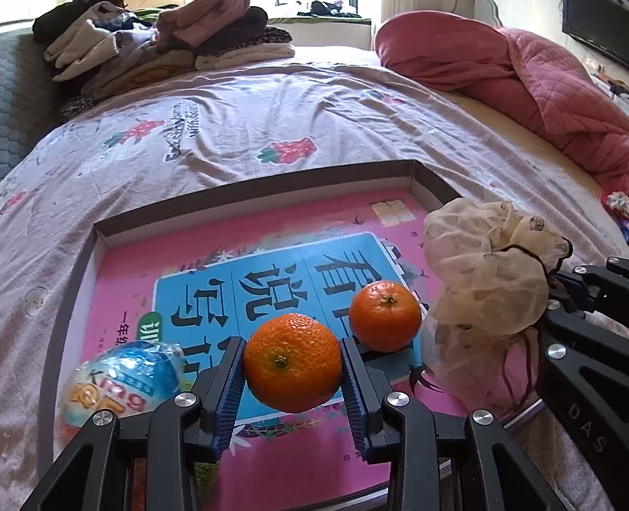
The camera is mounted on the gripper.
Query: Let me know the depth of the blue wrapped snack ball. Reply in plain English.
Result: Looks like 82 millimetres.
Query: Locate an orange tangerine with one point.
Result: [294, 362]
